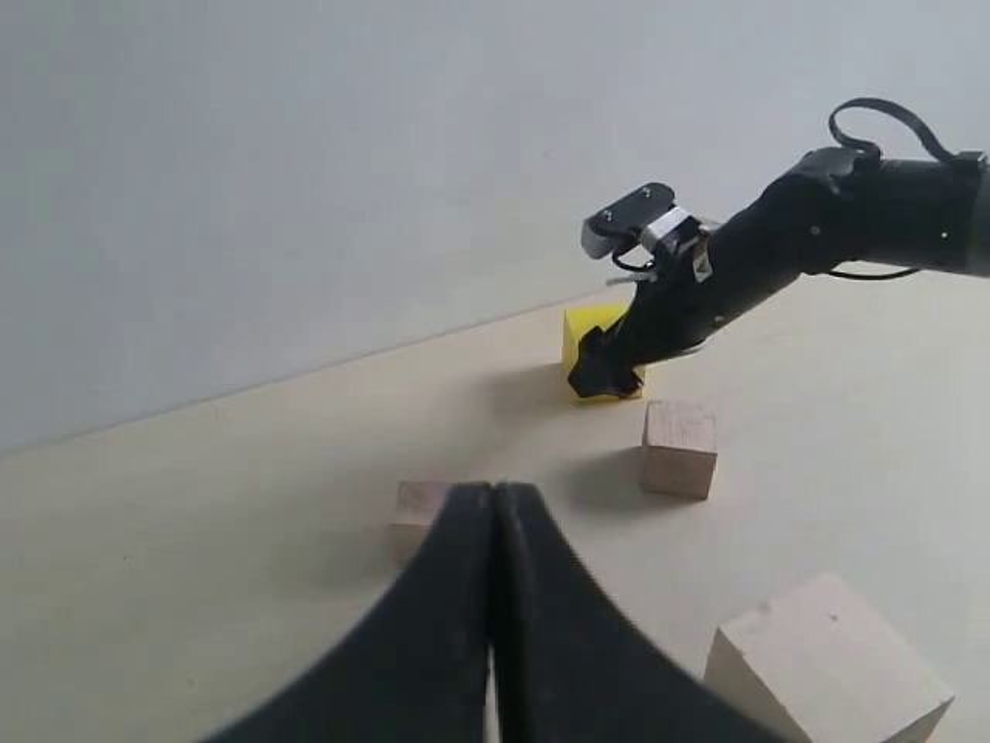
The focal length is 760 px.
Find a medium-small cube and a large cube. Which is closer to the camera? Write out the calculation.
Medium-small cube: pixel (682, 448), depth: about 54.3 cm
Large cube: pixel (826, 675), depth: about 37.4 cm
Depths: 37.4 < 54.3
Answer: large cube
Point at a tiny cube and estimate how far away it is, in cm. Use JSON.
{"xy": [416, 511], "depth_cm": 51.1}
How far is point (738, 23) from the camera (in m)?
0.688
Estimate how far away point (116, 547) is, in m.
0.542
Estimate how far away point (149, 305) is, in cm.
60.1
